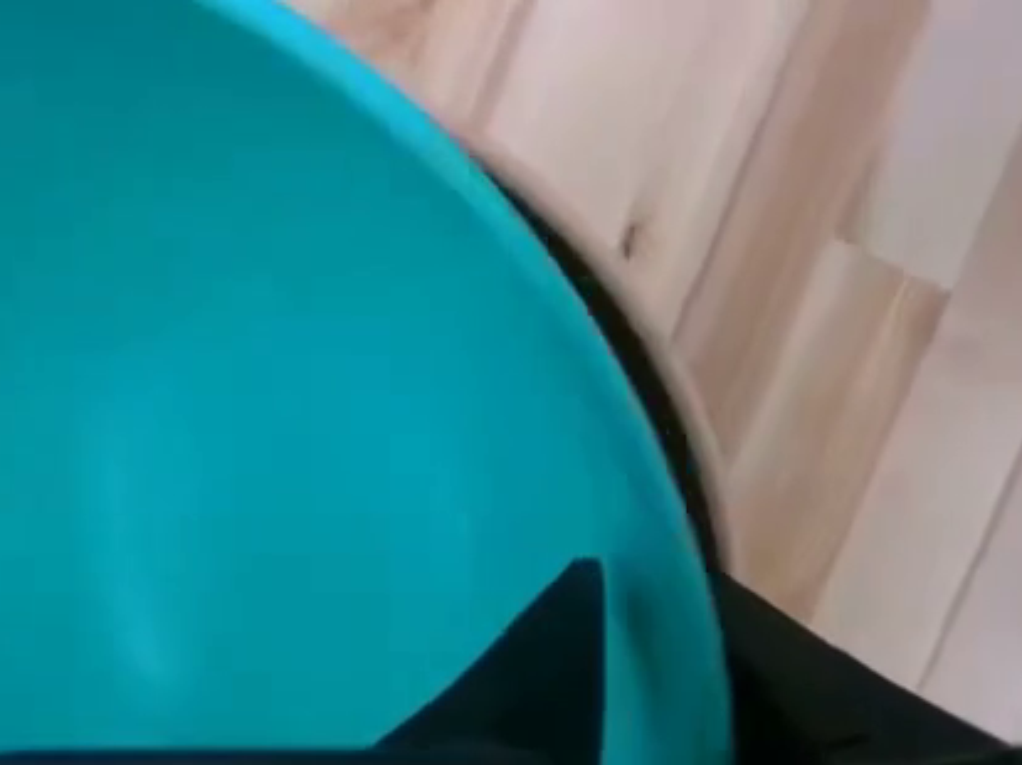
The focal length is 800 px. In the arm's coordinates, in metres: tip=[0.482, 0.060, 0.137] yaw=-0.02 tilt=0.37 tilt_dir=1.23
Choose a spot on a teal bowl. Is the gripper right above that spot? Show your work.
Teal bowl: pixel (132, 371)
Where the gripper would land: (539, 516)
Offset right in the image ≈ -0.079 m
Offset up in the image ≈ 0.033 m
Image right, in the arm's axes = (cos(yaw), sin(yaw)) = (cos(-0.02), sin(-0.02)) = (1.000, -0.020)
Image up, in the arm's axes = (-sin(yaw), cos(yaw)) = (0.020, 1.000)
Move = offset right × image right + offset up × image up = -0.079 × (1.000, -0.020) + 0.033 × (0.020, 1.000) = (-0.078, 0.035) m
Target = tip + move = (0.482, 0.060) + (-0.078, 0.035) = (0.404, 0.095) m
Length of the move = √((-0.078)² + 0.035²) = 0.085 m
Lined up (within 0.02 m)? 0.085 ≥ 0.02, so no
